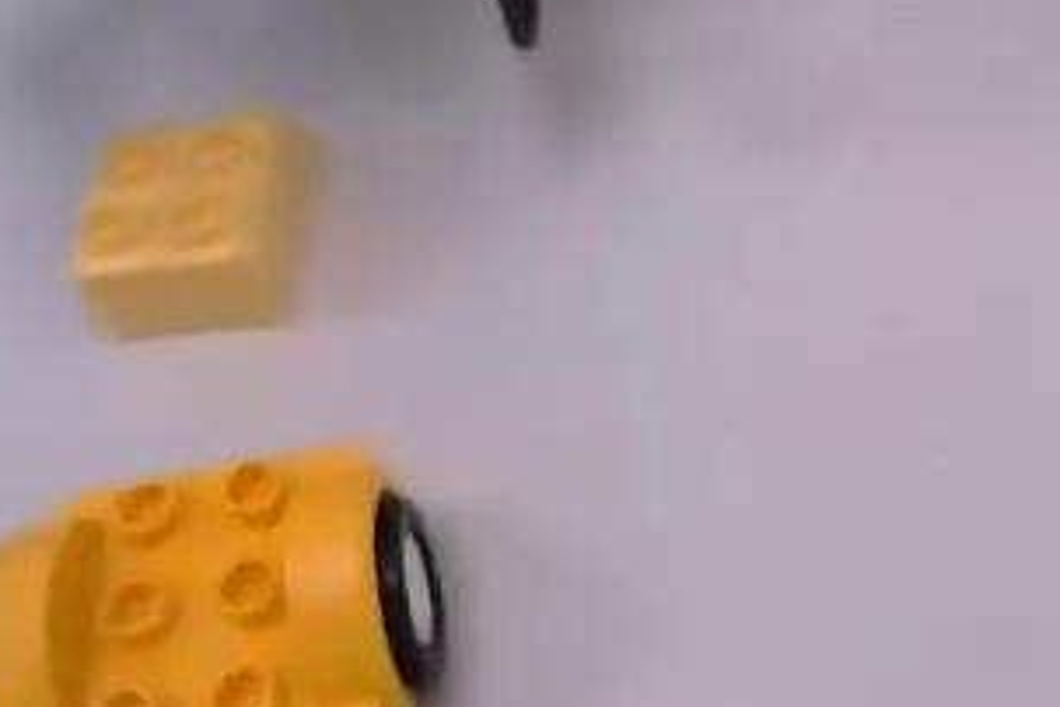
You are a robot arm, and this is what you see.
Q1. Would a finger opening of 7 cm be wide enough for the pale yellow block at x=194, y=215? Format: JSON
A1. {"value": true}

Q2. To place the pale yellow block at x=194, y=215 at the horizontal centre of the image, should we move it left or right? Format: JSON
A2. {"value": "right"}

